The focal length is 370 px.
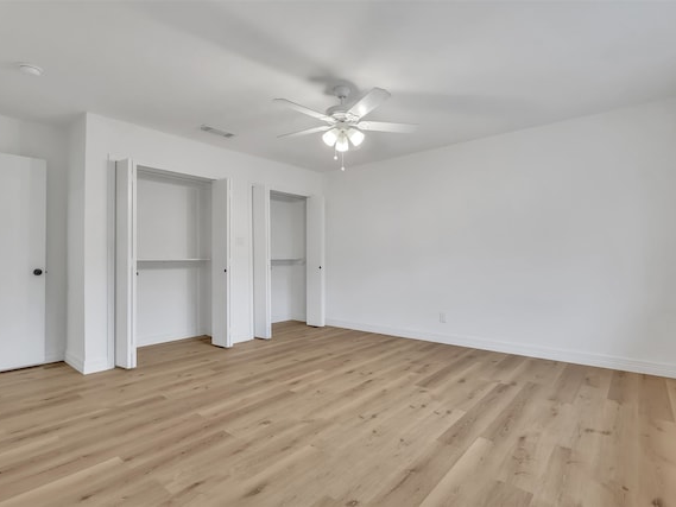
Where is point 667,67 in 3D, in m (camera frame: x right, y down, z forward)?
(2.48, -1.40, 2.77)

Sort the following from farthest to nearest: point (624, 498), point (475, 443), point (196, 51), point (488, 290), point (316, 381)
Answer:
point (488, 290)
point (316, 381)
point (196, 51)
point (475, 443)
point (624, 498)

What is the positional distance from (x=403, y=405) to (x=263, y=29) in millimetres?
2734

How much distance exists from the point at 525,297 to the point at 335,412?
2.63 m

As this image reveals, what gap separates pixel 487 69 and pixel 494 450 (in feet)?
8.59

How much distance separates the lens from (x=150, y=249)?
471 cm

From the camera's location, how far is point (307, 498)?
67.9 inches

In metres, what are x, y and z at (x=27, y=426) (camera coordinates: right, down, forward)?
(-2.01, 1.13, 2.45)

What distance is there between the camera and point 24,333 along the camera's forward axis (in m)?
3.75

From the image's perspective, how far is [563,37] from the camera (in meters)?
2.40

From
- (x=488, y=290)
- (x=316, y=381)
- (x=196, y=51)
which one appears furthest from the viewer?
(x=488, y=290)

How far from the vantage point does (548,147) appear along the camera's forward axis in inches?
155

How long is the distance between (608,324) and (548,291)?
23.7 inches

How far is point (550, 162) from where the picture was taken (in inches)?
155

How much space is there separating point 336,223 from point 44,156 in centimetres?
367

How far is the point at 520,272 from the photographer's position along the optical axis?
4.13 meters

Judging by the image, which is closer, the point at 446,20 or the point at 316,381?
the point at 446,20

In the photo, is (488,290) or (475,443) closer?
(475,443)

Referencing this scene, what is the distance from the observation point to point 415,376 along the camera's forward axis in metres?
3.42

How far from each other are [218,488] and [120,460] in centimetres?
66

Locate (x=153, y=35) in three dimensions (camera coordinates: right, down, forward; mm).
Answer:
(-1171, -1391, 2397)

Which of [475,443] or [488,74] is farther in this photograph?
[488,74]

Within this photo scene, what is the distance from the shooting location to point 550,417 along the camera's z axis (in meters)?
2.55
